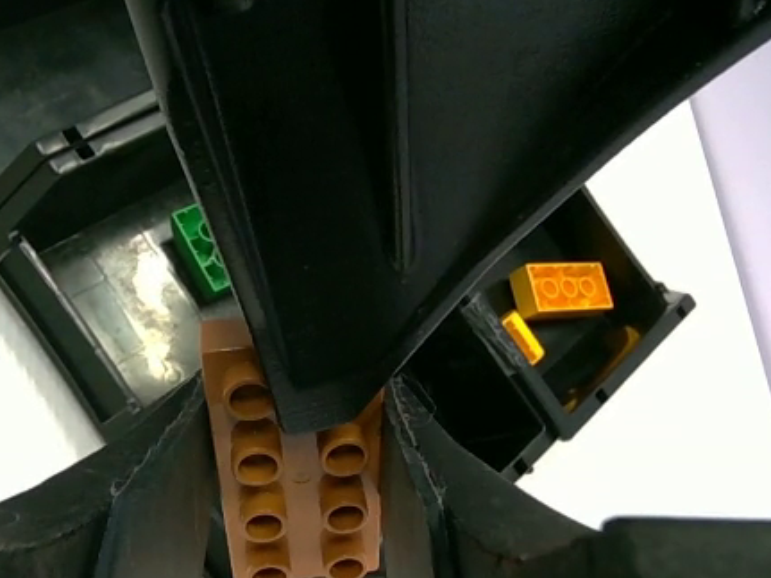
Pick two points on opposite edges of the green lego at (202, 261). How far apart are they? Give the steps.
Real span: about 5.1 cm
Edge pixels: (180, 209), (217, 296)
Apparent span = sqrt((217 - 180)^2 + (296 - 209)^2) = 95 px
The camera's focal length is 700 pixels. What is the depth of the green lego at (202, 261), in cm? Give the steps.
Depth = focal length * real span / apparent span = 700 * 5.1 / 95 = 37.6 cm
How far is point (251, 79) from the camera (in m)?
0.074
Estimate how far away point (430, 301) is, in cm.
10.4
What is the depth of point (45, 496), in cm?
8.4
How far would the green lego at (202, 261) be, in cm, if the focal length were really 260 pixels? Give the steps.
Depth = focal length * real span / apparent span = 260 * 5.1 / 95 = 14.0 cm
